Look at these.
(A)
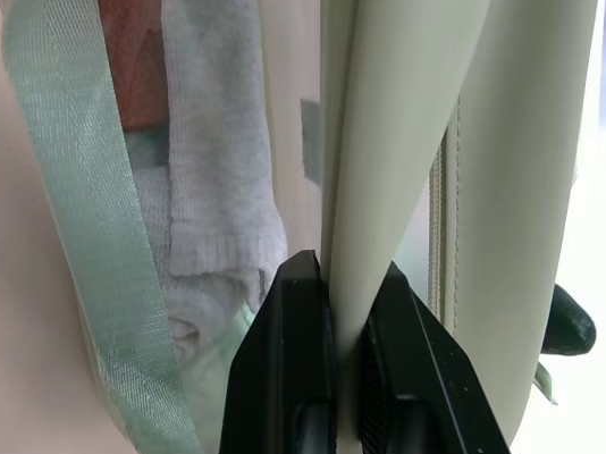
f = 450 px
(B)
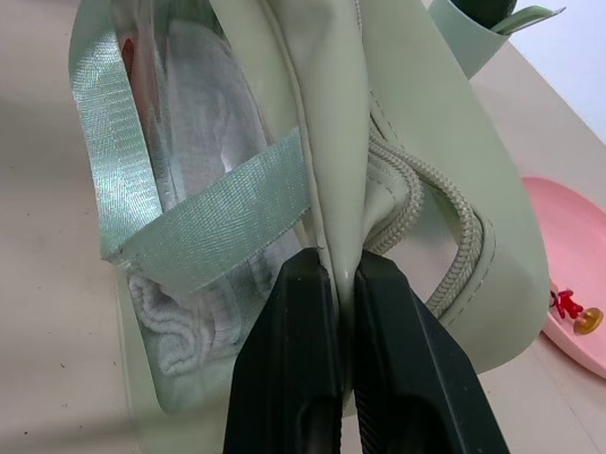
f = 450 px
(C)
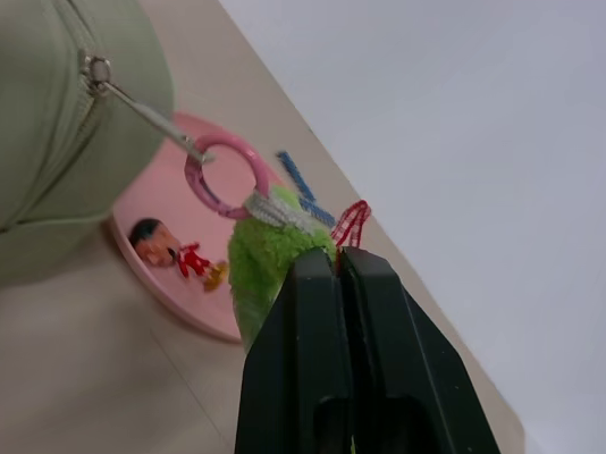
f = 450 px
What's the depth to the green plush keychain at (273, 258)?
Roughly 106 millimeters from the viewpoint.
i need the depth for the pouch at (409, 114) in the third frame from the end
Maybe 63 millimeters.
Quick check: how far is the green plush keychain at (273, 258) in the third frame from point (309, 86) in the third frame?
546 millimeters
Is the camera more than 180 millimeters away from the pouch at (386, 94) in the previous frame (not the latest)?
no
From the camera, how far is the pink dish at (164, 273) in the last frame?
About 287 millimeters from the camera.
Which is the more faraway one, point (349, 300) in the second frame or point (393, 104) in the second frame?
Point (393, 104) in the second frame is further away.
